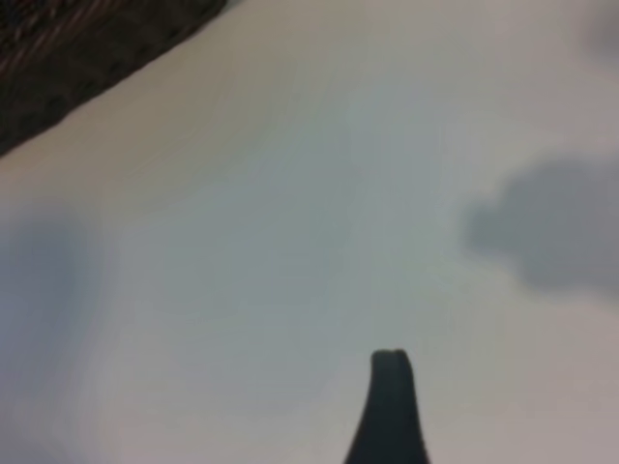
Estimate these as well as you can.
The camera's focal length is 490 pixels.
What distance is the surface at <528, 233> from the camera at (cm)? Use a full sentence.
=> The range from the camera to the surface at <528, 233> is 28.6 centimeters.
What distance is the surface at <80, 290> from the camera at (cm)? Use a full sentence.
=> The range from the camera to the surface at <80, 290> is 33.8 centimeters.
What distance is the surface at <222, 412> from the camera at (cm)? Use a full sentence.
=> The range from the camera to the surface at <222, 412> is 29.5 centimeters.
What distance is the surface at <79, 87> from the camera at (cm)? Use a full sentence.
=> The range from the camera to the surface at <79, 87> is 37.2 centimeters.
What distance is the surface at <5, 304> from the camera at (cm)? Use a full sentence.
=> The range from the camera to the surface at <5, 304> is 34.6 centimeters.
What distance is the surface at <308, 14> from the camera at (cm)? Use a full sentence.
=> The range from the camera to the surface at <308, 14> is 36.5 centimeters.
